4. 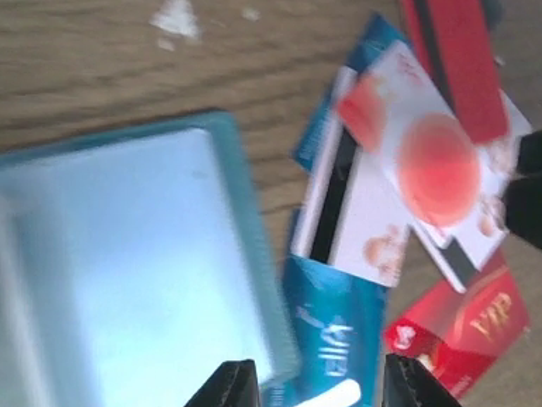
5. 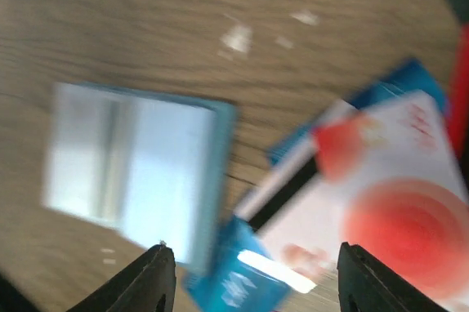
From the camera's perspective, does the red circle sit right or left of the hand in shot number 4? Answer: right
